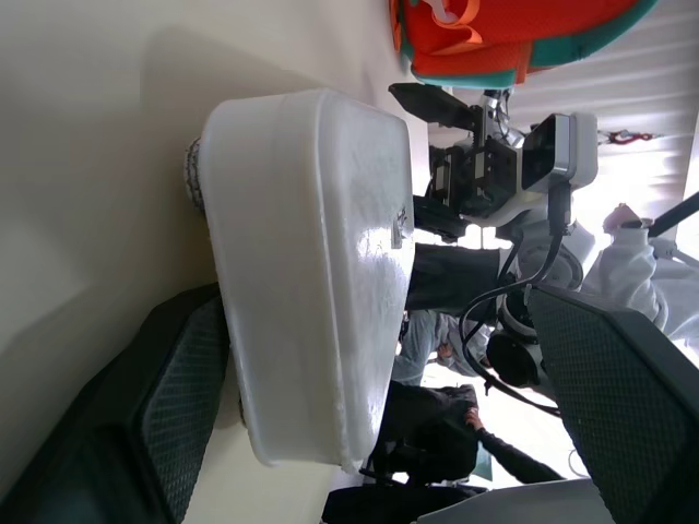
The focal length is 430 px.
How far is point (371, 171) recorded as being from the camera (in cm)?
9.3

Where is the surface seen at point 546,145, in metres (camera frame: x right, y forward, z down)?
(0.114, 0.247, -0.069)

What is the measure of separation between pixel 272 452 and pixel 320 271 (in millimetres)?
41

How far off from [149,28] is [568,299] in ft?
0.318

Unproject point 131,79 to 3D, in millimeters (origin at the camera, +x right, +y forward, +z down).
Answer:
(-40, 78, -34)

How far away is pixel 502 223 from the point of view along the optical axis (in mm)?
325

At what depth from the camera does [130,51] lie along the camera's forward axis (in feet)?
0.255

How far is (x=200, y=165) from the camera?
0.070m

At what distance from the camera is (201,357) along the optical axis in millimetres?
74

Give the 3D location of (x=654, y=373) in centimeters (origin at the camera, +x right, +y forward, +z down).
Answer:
(4.5, 6.2, 1.6)

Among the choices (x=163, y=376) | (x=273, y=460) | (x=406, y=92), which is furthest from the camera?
(x=406, y=92)

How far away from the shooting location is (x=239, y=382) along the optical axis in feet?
0.267

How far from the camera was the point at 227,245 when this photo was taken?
0.236 ft

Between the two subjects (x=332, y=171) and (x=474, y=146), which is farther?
(x=474, y=146)

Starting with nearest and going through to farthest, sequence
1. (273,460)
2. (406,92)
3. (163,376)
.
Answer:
(163,376), (273,460), (406,92)

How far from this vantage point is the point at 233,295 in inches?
2.93

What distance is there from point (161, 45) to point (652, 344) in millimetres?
103

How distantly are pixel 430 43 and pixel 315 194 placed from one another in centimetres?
38.2

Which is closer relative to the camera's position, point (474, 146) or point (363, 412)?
point (363, 412)

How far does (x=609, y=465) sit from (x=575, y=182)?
8.44 inches

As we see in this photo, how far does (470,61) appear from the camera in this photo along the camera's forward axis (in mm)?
415

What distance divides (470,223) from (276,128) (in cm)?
28.8

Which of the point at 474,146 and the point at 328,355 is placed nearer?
the point at 328,355
